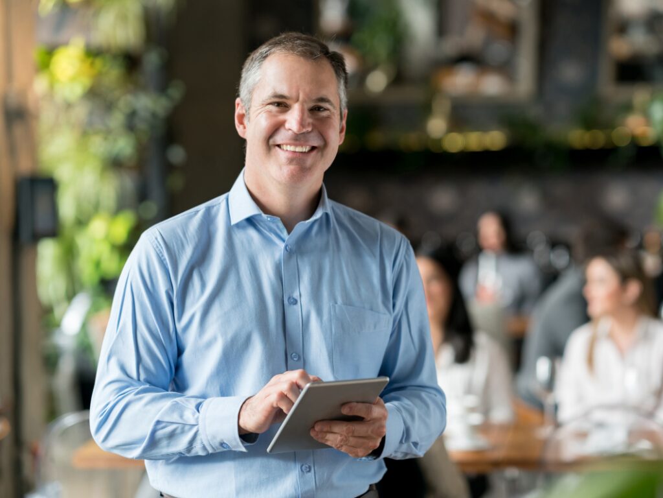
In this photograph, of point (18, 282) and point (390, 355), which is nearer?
point (390, 355)

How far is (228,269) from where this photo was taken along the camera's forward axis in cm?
157

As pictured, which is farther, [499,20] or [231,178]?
[499,20]

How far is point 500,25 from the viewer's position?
29.2 ft

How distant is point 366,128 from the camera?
8750 mm

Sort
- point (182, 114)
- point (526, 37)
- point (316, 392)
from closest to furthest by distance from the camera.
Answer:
point (316, 392) < point (182, 114) < point (526, 37)

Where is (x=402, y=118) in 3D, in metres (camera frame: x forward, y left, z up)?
(9.10, -0.73, 1.33)

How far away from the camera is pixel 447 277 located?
3867mm

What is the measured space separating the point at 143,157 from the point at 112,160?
279 mm

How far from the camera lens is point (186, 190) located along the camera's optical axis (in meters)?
6.78

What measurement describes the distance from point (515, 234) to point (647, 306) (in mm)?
5255

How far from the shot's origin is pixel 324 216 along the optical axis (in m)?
1.68

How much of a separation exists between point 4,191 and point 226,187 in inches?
115

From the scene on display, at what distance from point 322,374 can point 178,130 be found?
5.50 m

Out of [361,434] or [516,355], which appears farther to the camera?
[516,355]

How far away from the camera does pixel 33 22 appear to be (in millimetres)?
4414

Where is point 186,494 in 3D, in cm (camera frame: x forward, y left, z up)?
(152, 25, -42)

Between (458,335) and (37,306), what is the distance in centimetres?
212

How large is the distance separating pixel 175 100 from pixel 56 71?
1.14m

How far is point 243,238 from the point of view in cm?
161

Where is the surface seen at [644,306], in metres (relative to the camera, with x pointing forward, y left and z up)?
(3.76, -1.32, -0.24)

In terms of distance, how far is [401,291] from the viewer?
5.51ft

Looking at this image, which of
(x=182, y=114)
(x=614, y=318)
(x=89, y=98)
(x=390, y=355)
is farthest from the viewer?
(x=182, y=114)
